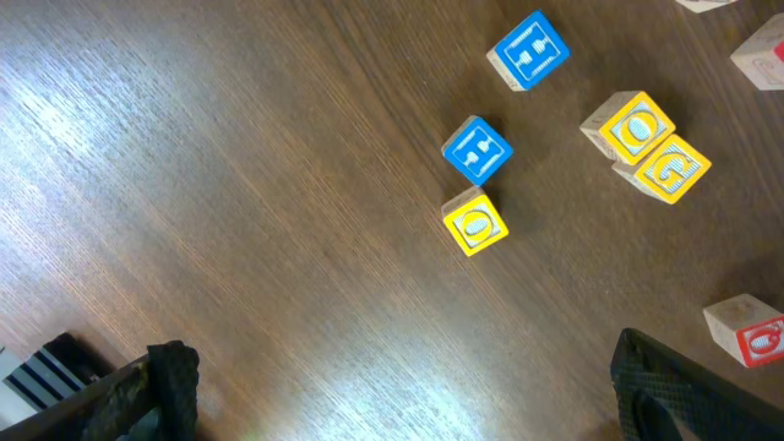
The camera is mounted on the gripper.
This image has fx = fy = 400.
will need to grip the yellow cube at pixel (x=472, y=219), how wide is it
The yellow cube at pixel (x=472, y=219): about 1.2 inches.
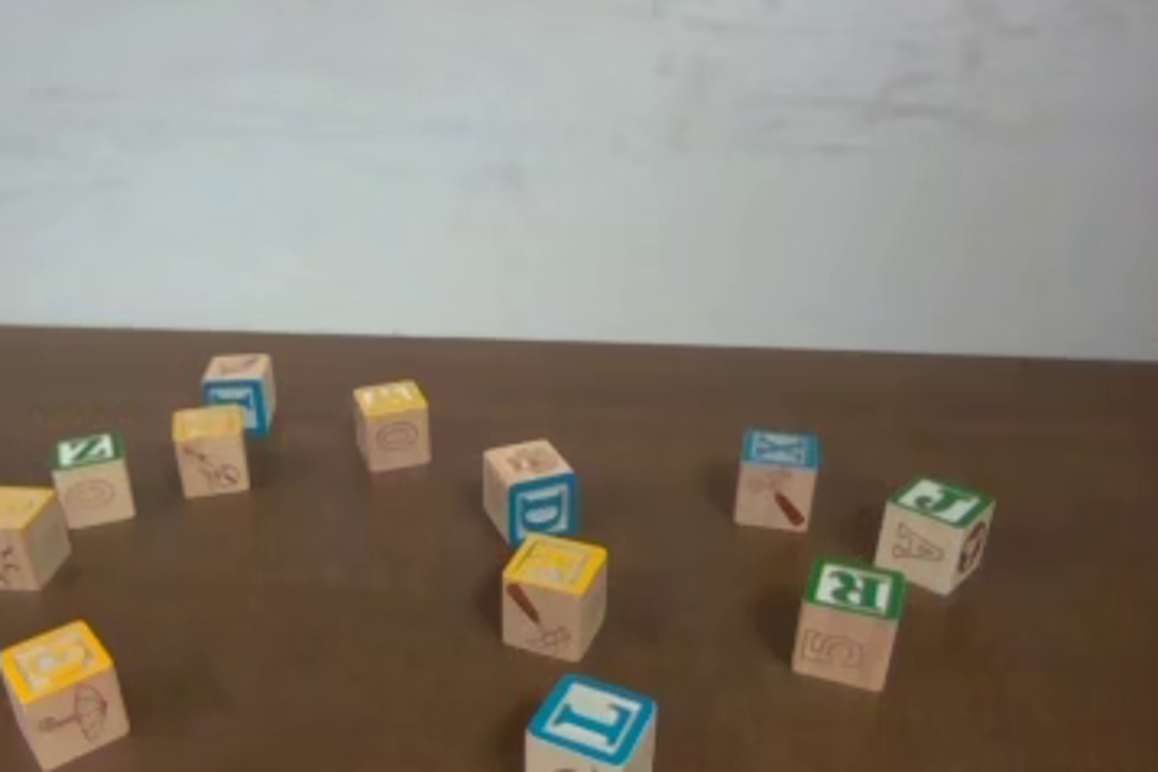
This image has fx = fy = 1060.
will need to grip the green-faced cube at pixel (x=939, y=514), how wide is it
The green-faced cube at pixel (x=939, y=514): about 1.7 inches.
